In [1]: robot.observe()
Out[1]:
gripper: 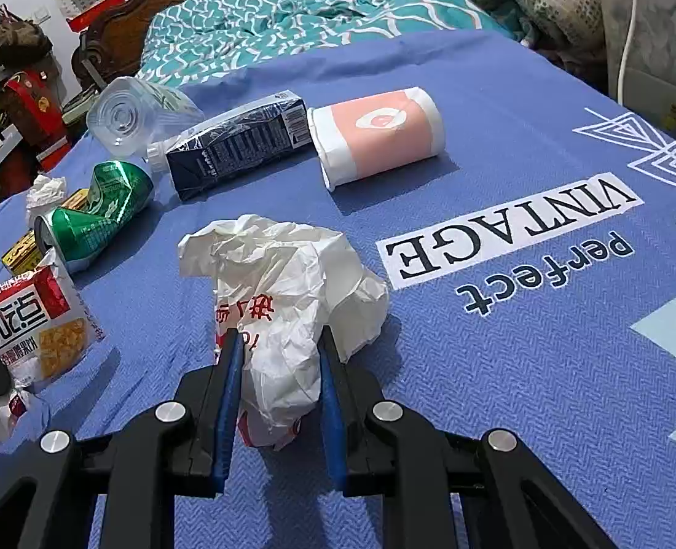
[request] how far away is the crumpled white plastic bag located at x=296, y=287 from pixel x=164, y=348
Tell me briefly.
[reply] They're about 10.4 cm apart.
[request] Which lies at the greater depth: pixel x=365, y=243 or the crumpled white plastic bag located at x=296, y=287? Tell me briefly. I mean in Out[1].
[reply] It's pixel x=365, y=243.
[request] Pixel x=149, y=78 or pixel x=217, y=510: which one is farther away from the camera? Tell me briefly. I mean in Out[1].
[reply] I'd go with pixel x=149, y=78.
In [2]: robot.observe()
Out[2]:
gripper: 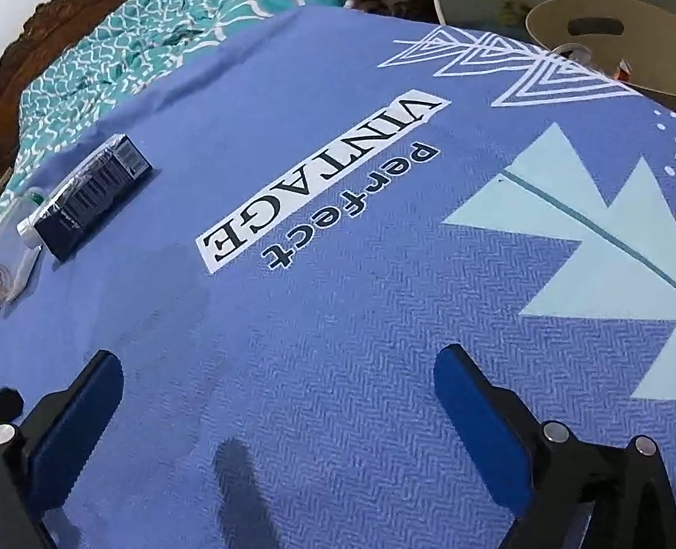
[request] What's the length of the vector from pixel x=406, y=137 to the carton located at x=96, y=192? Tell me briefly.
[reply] Looks like 25.5 cm.
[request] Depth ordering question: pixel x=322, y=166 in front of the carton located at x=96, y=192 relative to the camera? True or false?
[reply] True
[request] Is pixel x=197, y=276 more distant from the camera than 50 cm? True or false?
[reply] False
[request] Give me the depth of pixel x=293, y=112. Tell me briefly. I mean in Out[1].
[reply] Maybe 27.6 cm.
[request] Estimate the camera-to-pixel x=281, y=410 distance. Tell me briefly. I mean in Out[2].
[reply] 13.2 cm.
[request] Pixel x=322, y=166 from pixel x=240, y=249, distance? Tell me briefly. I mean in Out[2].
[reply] I get 6.7 cm.
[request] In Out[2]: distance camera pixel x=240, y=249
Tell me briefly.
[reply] Somewhere near 19.2 cm.
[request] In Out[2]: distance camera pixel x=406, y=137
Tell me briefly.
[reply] It's 20.0 cm away.
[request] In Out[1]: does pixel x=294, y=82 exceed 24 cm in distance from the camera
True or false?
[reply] True
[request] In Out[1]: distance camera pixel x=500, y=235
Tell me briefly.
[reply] I'd estimate 18.6 cm.
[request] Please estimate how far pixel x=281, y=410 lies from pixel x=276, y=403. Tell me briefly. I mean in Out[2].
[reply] It comes to 0.4 cm.
